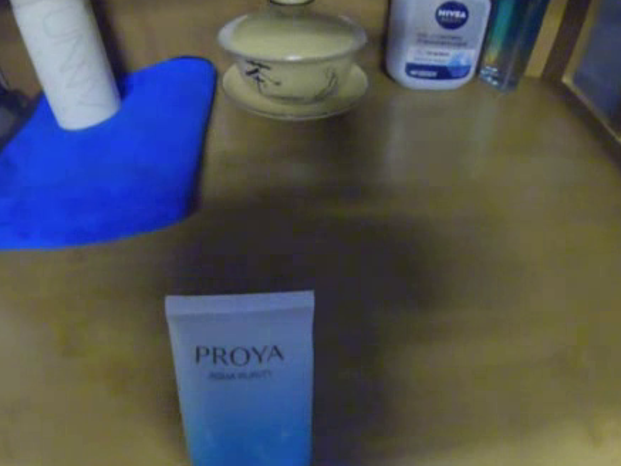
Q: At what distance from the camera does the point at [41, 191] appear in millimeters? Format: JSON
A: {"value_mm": 200}
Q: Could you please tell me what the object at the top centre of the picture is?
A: A lidded teacup on a saucer
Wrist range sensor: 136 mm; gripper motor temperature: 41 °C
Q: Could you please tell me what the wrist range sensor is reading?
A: The wrist range sensor is reading 136 mm.
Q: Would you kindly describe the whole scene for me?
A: The photo looks down on a brown wooden surface with several objects on it. A pale blue tube stands at the front, while a lidded cup on a saucer and some bottles are towards the back. On the left, a white cylindrical container is by a bright blue cloth or mat.
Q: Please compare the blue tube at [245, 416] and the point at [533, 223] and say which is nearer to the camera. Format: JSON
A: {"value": "blue tube at [245, 416]"}
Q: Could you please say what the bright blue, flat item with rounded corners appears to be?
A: It appears to be a piece of soft blue cloth or a mat.
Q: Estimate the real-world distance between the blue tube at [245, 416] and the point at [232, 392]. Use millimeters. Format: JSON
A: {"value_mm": 8}
